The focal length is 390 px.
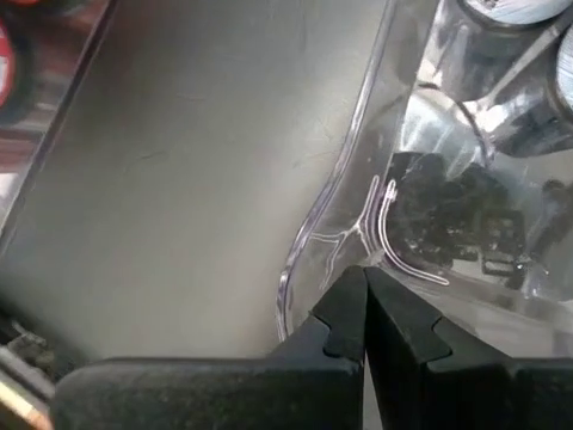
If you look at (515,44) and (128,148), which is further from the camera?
(128,148)

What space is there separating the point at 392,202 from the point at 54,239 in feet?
0.63

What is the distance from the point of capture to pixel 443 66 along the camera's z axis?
0.16 m

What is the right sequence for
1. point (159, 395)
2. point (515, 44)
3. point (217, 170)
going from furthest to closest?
point (217, 170) > point (515, 44) > point (159, 395)

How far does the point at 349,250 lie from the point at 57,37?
182mm

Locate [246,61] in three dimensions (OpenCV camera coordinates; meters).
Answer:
(-0.018, -0.072, 0.184)

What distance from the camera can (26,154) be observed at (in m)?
0.23

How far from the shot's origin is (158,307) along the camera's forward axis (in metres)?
0.22

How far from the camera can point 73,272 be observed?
234 millimetres

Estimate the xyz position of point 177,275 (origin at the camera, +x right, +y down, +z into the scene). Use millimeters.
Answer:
(-58, 32, 214)

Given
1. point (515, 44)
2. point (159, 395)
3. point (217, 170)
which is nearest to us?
point (159, 395)

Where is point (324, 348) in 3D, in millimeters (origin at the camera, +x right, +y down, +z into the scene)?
(6, 21, 61)

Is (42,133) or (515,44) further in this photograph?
(42,133)

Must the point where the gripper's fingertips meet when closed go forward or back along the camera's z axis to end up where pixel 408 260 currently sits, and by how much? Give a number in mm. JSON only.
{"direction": "forward", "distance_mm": 71}

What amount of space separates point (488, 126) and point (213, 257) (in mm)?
147

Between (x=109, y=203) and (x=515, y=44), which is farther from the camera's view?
(x=109, y=203)

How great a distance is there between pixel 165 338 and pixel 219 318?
36mm

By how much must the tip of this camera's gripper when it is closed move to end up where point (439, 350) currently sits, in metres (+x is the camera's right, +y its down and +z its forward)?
(0.003, 0.002, -0.048)

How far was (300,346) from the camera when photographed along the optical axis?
0.06m

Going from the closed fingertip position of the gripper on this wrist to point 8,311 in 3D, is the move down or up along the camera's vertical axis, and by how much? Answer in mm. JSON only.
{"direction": "down", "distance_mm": 37}

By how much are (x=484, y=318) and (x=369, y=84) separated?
0.396 feet

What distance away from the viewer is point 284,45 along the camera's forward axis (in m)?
0.18

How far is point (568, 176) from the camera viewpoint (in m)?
0.15

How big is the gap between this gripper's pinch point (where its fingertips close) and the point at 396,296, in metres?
0.03

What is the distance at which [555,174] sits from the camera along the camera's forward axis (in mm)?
157

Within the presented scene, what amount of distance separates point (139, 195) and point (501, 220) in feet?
0.60

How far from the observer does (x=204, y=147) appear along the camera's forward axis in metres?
0.20
